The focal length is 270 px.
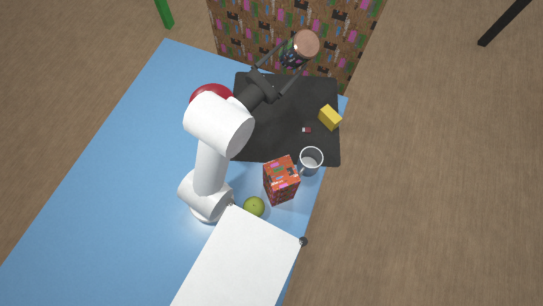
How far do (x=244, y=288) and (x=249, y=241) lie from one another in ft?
0.28

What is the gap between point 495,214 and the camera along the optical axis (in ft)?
5.67

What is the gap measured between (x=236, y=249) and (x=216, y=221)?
228 mm

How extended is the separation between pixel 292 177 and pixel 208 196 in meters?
0.21

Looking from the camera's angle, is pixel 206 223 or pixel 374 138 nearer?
pixel 206 223

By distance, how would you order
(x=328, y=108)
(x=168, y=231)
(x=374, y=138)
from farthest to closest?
(x=374, y=138) → (x=328, y=108) → (x=168, y=231)

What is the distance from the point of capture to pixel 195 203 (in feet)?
2.21

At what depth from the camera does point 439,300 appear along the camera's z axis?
1528mm

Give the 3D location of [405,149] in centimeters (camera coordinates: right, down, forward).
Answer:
(94.4, -2.8, 188.9)

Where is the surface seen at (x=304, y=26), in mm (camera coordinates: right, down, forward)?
(146, -557, 1185)

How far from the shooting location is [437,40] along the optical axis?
228.7cm

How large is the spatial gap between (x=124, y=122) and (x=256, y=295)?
0.71m

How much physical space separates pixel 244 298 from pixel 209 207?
22.6cm

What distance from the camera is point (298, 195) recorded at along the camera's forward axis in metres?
0.82

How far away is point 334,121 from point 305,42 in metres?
0.29

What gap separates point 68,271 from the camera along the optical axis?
2.387 feet

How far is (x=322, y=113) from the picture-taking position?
88.3 cm

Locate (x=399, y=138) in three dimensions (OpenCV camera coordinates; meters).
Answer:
(0.916, -0.102, 1.919)

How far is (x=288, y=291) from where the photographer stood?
1527mm

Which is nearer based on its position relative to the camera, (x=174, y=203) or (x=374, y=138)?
(x=174, y=203)

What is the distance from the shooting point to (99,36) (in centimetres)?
221.5

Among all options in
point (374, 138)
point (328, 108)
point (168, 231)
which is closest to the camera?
point (168, 231)

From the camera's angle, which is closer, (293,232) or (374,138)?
(293,232)
